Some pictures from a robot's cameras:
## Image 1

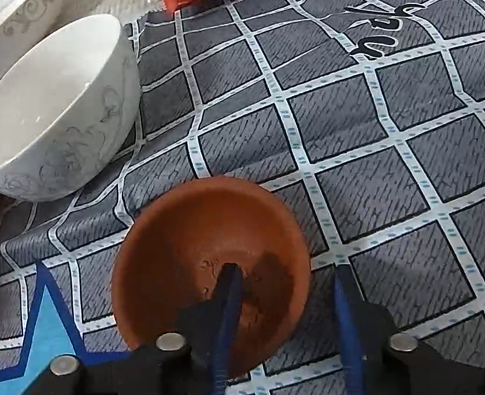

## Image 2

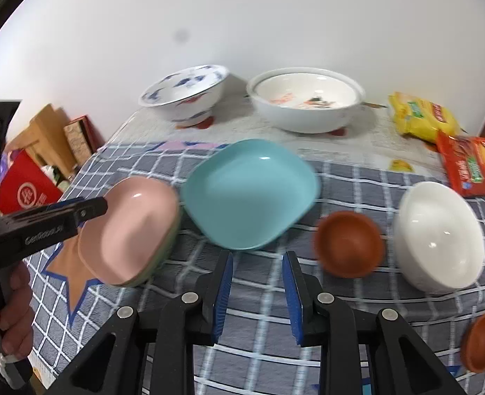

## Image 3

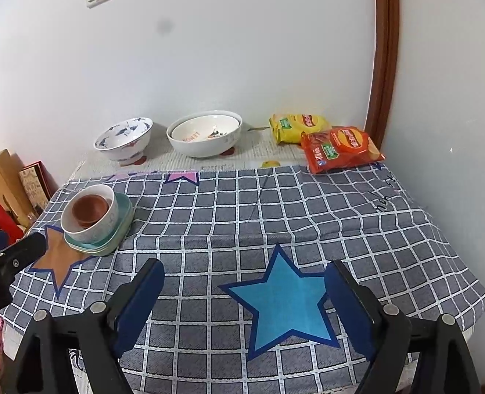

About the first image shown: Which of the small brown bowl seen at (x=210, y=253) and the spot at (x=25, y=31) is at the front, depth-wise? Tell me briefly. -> The nearer one is the small brown bowl seen at (x=210, y=253).
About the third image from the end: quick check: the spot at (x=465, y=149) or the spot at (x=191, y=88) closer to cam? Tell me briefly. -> The spot at (x=465, y=149), by the look of it.
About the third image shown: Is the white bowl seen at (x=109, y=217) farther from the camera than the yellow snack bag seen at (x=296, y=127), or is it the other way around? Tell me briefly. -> Looks like the yellow snack bag.
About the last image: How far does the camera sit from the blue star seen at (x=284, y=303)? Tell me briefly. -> Somewhere near 27.3 centimetres.
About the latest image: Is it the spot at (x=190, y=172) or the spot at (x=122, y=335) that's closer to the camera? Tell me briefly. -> The spot at (x=122, y=335) is in front.
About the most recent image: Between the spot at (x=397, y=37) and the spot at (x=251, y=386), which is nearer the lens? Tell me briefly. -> I'd say the spot at (x=251, y=386).
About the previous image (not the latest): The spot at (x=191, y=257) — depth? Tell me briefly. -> Maybe 21.6 centimetres.
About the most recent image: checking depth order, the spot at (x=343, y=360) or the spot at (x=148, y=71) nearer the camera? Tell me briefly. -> Looks like the spot at (x=343, y=360).
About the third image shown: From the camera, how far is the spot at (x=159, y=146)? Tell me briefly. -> 62.3 centimetres, roughly.
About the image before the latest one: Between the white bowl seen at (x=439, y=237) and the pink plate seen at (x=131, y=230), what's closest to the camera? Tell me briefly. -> The white bowl is nearer the lens.
